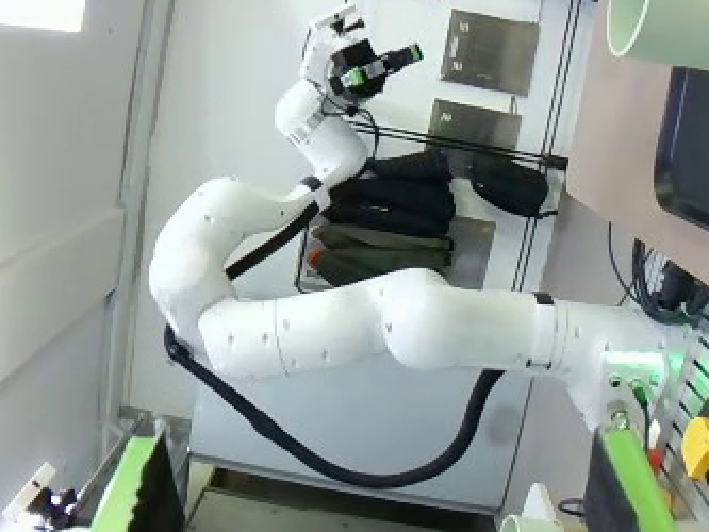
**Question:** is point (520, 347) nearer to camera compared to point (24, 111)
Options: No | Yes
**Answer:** Yes

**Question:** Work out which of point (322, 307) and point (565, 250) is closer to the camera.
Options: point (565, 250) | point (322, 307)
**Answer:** point (322, 307)

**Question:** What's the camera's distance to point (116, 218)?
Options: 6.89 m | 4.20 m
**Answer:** 4.20 m

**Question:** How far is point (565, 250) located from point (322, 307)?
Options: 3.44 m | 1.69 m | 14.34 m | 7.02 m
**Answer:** 3.44 m

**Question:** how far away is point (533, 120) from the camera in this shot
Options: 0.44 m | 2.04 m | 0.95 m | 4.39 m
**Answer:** 4.39 m

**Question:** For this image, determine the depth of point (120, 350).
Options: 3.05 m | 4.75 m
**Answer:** 4.75 m

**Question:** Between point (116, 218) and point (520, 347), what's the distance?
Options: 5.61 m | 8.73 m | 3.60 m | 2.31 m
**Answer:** 3.60 m

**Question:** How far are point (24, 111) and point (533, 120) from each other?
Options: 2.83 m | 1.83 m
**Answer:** 2.83 m

